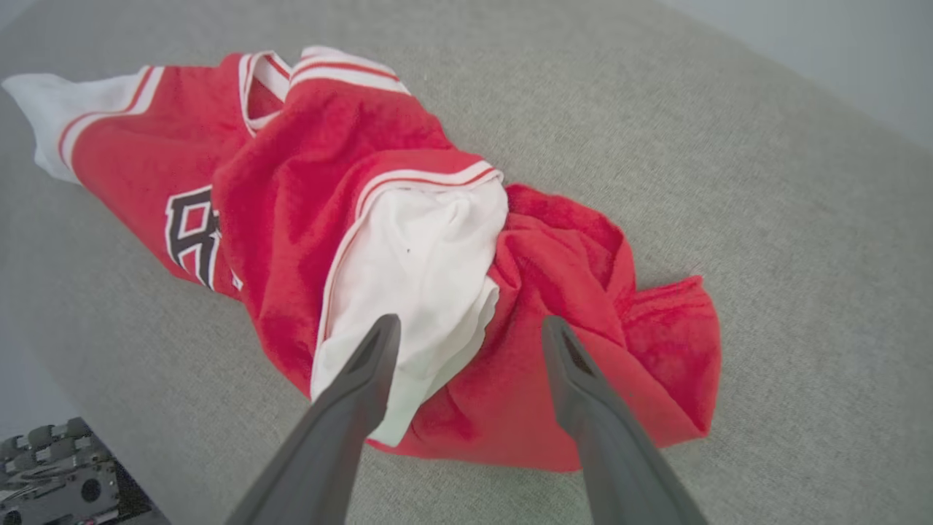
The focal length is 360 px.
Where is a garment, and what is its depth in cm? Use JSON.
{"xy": [280, 172], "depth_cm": 15.1}
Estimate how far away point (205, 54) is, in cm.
25.2
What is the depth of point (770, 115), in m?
0.23
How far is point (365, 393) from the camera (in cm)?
8.0
